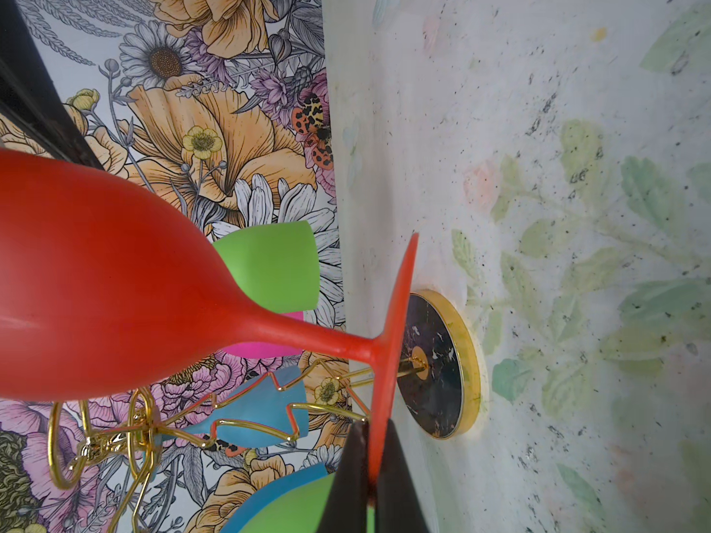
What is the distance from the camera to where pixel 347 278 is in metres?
0.666

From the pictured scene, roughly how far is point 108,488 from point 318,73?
2.733 feet

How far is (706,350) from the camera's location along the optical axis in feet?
0.519

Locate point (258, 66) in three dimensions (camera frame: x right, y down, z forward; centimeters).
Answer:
(-19.7, -38.3, 67.0)

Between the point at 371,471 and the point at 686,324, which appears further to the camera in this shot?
the point at 686,324

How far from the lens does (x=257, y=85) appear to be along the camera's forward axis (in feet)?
2.198

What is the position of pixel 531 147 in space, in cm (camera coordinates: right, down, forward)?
(13.5, -8.5, 24.0)

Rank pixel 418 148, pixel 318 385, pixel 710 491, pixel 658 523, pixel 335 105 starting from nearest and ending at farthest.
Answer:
pixel 710 491 < pixel 658 523 < pixel 418 148 < pixel 335 105 < pixel 318 385

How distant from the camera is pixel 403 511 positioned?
6.6 cm

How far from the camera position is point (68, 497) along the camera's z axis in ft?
1.918

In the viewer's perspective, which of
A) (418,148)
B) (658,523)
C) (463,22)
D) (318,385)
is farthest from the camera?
(318,385)

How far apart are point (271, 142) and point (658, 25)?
0.629 m

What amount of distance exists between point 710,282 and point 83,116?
0.803m

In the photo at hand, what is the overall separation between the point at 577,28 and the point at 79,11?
2.495 feet

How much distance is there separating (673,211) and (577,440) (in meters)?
0.158

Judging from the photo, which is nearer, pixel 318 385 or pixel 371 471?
pixel 371 471

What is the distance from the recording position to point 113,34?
586 millimetres

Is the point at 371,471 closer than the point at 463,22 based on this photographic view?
Yes

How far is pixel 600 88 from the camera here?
0.191 meters

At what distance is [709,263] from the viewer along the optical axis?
153 millimetres

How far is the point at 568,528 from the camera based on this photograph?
0.243 m

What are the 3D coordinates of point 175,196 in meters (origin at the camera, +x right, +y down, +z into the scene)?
(-0.333, -0.123, 0.627)

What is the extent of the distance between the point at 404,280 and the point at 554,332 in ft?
0.656
